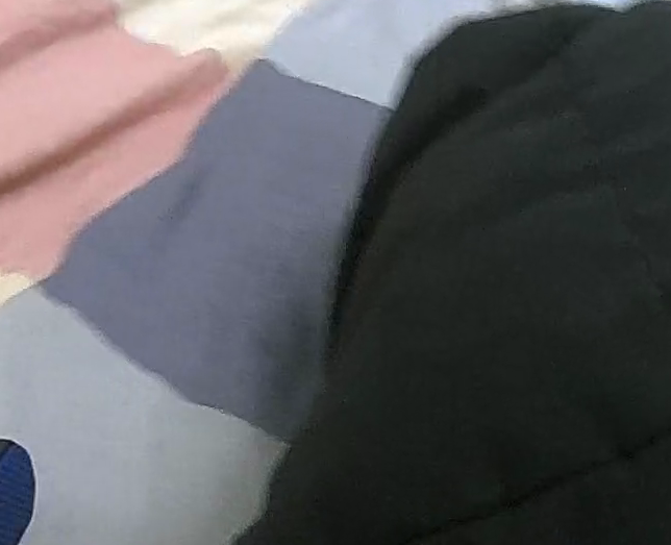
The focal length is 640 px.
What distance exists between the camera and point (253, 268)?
236 millimetres

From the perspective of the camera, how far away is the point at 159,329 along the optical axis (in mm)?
210

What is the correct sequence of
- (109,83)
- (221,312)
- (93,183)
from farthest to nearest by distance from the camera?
(109,83) → (93,183) → (221,312)

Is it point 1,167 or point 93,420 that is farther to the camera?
point 1,167

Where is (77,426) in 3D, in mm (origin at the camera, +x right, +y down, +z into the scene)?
(-76, 46, 176)

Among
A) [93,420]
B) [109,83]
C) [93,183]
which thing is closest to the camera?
[93,420]

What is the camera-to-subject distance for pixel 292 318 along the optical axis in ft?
0.728

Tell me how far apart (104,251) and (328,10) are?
0.245 metres

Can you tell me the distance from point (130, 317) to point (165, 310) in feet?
0.040

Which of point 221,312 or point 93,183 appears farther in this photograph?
point 93,183

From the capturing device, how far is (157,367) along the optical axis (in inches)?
7.78

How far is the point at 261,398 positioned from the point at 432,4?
33.8 centimetres

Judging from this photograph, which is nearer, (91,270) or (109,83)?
(91,270)

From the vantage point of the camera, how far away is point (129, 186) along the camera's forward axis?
260mm

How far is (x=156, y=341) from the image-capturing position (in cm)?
20.5

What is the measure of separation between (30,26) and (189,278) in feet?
0.573

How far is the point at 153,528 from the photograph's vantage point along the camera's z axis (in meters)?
0.158

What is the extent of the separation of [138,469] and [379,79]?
0.250 metres

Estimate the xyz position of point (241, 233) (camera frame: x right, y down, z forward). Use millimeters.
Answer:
(-37, -15, 248)

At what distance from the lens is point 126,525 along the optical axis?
157 millimetres

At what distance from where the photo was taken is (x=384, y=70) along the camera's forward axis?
351 mm

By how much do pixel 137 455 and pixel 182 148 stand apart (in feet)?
0.506

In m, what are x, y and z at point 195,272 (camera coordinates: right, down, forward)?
(-0.051, 0.000, 0.231)
